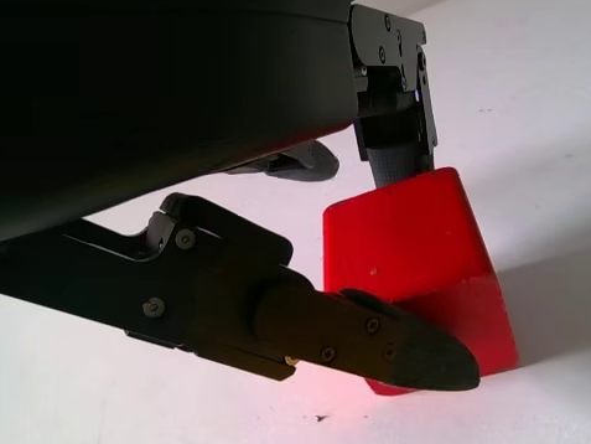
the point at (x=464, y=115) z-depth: 30.1 centimeters
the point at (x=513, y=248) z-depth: 20.0 centimeters
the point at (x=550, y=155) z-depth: 24.0 centimeters
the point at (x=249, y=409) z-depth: 18.7 centimeters
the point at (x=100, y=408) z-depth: 22.2 centimeters
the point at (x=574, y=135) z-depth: 24.4 centimeters
